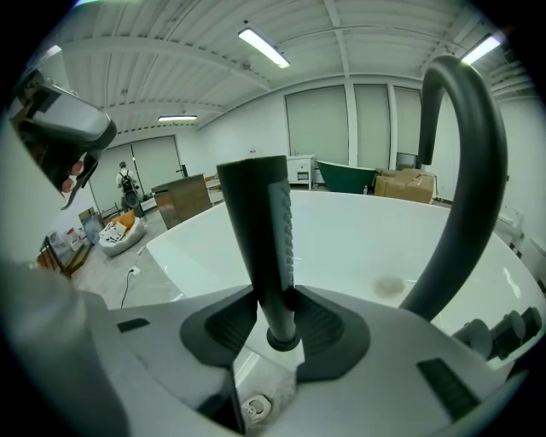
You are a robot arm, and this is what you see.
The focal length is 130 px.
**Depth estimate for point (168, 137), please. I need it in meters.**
The depth is 3.78 meters.

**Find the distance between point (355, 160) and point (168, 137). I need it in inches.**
Looks like 259 inches.

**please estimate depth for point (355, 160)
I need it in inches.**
Maybe 107 inches.

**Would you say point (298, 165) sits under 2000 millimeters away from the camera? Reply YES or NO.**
NO.

